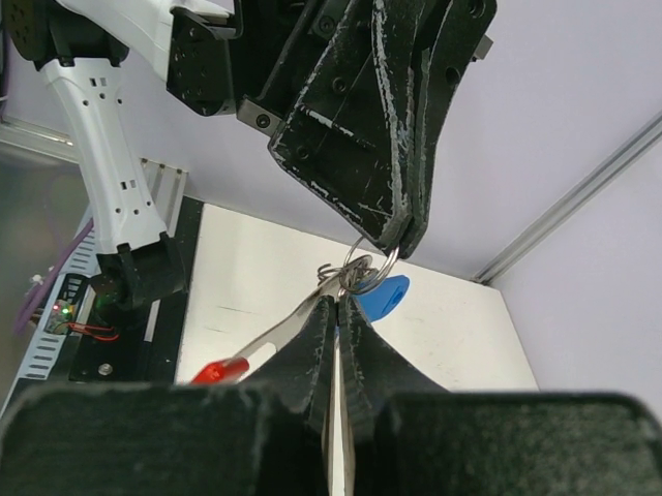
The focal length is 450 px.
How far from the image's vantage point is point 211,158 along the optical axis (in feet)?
2.576

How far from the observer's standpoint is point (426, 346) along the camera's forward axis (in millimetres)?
803

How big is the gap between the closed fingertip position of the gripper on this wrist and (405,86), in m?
0.079

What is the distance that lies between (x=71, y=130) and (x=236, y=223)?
1.165ft

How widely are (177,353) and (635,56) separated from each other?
0.821 metres

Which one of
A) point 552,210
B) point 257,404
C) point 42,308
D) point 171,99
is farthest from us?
point 552,210

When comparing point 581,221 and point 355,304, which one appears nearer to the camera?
point 355,304

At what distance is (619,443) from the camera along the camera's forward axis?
1.17 inches

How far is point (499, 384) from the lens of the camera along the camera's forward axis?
83.0cm

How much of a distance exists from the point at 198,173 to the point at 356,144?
2.272ft

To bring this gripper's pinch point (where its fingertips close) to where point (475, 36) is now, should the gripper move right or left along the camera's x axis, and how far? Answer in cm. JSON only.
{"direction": "right", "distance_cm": 5.6}

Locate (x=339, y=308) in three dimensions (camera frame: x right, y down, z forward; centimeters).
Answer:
(0.3, 1.8, 13.1)

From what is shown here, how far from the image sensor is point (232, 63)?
27.1 cm

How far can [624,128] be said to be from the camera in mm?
794

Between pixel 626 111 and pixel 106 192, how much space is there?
83.1 centimetres

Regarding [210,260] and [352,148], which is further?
[210,260]

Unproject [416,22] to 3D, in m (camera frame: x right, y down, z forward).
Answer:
(0.032, -0.084, 0.164)

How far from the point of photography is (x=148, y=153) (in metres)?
0.768

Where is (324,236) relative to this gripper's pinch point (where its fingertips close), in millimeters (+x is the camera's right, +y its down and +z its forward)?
(-16, -44, 784)

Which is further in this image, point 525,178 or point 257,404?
point 525,178

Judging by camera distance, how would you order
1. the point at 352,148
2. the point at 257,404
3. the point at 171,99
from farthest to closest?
the point at 171,99 → the point at 352,148 → the point at 257,404

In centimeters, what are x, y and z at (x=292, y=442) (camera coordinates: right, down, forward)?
(-0.4, 1.9, 4.4)

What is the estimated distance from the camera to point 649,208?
77.0 cm

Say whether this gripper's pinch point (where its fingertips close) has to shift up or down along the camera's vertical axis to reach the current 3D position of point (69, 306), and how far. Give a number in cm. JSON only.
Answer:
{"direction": "down", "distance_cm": 5.3}

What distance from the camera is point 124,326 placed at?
0.566 meters

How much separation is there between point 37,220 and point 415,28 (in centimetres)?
61.6

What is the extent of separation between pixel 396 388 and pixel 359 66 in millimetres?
139
